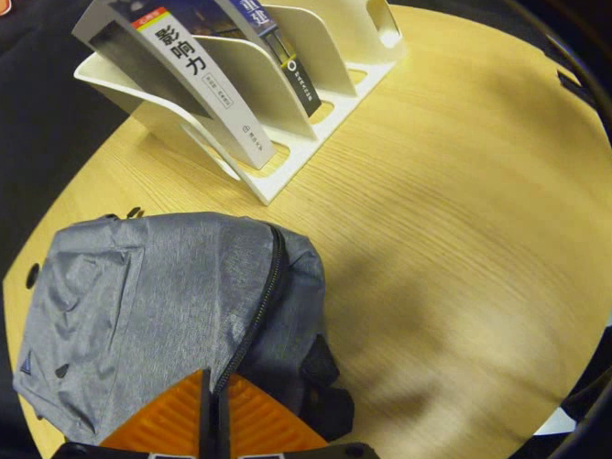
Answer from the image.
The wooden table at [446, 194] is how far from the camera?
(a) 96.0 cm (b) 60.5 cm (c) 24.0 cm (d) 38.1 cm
c

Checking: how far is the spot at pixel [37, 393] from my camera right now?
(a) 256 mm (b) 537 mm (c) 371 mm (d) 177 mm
d

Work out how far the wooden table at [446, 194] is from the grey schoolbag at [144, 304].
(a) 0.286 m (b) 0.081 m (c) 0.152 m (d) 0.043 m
a

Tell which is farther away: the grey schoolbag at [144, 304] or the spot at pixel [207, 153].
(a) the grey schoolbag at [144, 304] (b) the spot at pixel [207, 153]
b

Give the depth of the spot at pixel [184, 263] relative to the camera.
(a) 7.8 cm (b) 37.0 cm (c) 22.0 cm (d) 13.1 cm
c

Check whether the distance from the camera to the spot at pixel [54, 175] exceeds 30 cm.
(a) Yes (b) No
a

